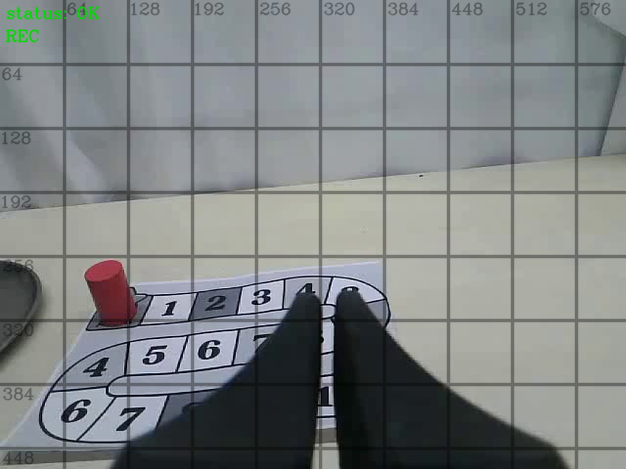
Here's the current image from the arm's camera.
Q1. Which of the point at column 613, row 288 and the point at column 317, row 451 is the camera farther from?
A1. The point at column 613, row 288 is farther.

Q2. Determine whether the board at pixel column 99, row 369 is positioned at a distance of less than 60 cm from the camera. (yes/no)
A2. Yes.

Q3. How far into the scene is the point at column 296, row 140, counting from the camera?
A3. Roughly 69.5 cm from the viewpoint.

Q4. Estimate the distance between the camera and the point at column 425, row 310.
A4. About 44.9 cm.

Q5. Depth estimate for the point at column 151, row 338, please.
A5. It's 45.1 cm away.

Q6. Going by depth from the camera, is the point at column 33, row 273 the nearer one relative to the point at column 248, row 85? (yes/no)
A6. Yes.

